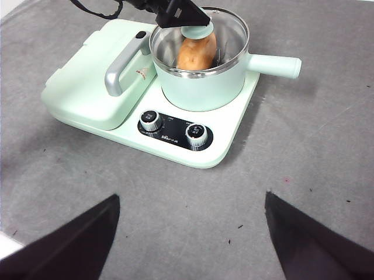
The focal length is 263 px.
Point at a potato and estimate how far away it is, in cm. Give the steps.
Location: (197, 51)
Opposite edges: (179, 51), (215, 51)
Size in the image = 215 - 179 = 36 px
Real size ≈ 6.3 cm
Depth = focal length · real size / size in the image = 263 · 6.3 / 36 = 46.0 cm
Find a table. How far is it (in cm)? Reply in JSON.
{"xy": [304, 146], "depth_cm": 44.9}
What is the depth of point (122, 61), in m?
0.440
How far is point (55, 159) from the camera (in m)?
0.502
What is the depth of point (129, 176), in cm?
46.2
